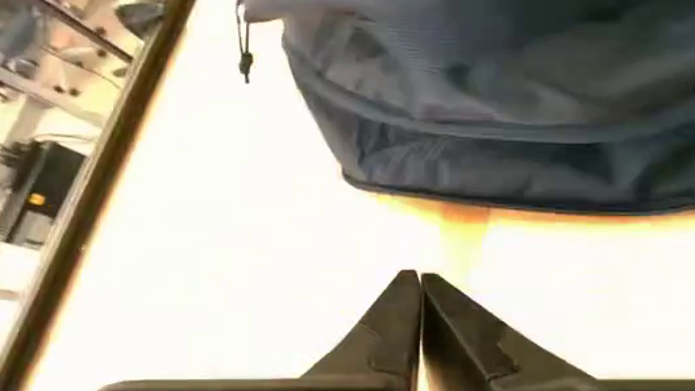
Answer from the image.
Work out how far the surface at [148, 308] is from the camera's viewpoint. about 295 millimeters
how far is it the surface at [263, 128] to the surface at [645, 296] about 236 millimeters
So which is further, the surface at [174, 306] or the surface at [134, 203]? the surface at [134, 203]
